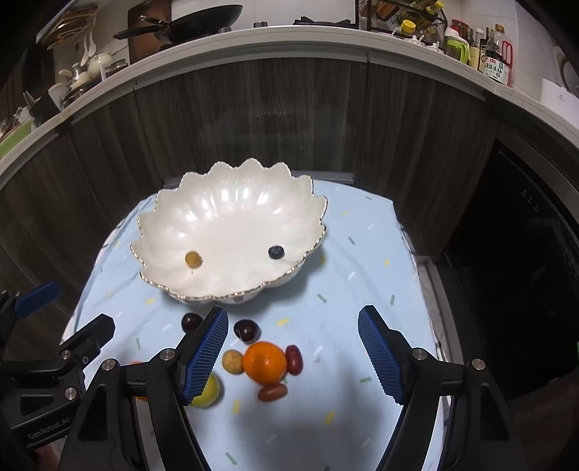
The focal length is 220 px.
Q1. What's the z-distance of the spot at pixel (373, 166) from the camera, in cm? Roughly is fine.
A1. approx. 55 cm

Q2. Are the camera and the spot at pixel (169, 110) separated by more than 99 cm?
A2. no

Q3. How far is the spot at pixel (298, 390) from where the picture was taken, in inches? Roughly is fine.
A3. approx. 8 in

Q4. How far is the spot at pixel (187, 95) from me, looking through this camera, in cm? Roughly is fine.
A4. approx. 41 cm

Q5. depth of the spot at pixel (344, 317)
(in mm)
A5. approx. 256 mm

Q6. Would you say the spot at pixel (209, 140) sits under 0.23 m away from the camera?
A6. no

